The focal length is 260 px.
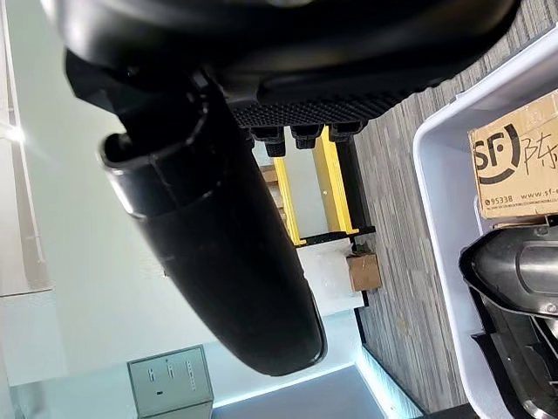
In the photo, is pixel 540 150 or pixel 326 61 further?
pixel 540 150

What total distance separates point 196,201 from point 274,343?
0.050 metres

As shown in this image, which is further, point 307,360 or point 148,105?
point 307,360

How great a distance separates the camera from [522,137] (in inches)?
10.52

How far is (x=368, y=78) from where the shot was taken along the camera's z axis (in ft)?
0.186

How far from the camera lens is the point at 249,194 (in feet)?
0.206

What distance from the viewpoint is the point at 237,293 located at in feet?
0.221

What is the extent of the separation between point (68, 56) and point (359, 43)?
0.175ft

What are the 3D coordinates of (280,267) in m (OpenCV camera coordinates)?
(0.001, 0.014, 0.071)

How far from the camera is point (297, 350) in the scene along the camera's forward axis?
83 millimetres

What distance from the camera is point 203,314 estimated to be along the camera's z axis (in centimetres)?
7.2

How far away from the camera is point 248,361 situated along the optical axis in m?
0.084

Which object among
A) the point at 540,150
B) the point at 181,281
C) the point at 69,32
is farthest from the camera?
the point at 540,150

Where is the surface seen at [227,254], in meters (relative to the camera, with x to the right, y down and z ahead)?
(-0.012, 0.009, 0.063)

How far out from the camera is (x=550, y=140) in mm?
246

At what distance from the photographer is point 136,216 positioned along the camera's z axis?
0.058 m

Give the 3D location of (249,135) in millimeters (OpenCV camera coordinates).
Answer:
(-11, -32, 105)

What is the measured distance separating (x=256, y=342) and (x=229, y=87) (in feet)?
0.222

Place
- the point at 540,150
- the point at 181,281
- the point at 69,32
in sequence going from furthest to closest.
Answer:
the point at 540,150, the point at 181,281, the point at 69,32

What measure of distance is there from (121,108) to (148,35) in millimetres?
14

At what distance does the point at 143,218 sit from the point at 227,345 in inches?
1.85

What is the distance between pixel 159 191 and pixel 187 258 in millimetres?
17

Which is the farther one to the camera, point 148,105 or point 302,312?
point 302,312
